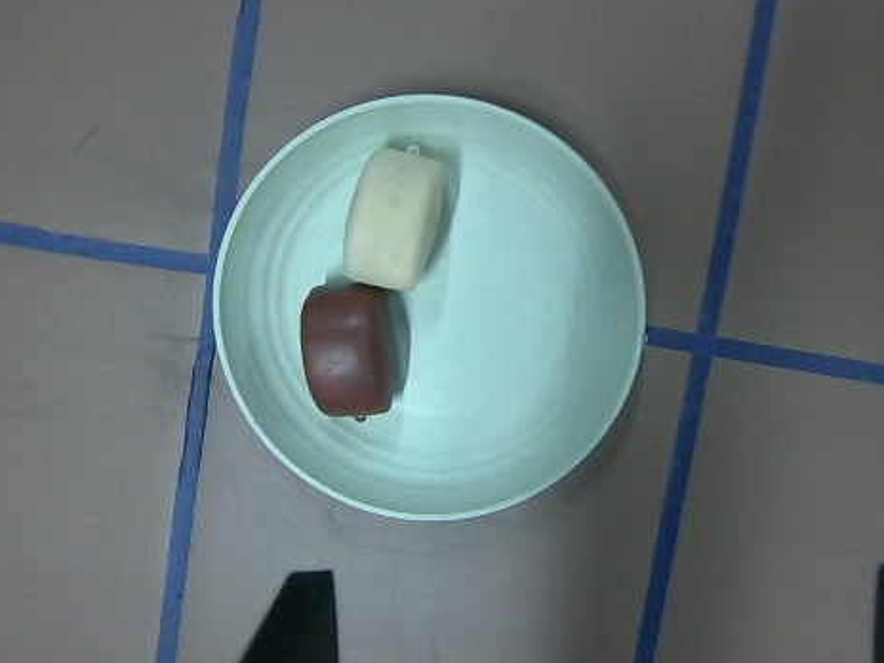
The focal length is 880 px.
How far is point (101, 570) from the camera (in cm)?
43.3
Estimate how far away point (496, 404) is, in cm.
42.1
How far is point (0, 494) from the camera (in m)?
0.428
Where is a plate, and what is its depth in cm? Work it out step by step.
Position in the image: (519, 324)
Opposite edges: (214, 307), (644, 307)
Apparent span = 644 - 214 = 430 px
True span ≈ 19.4 cm
Distance from the camera = focal length × true span / apparent span = 880 × 19.4 / 430 = 39.7 cm
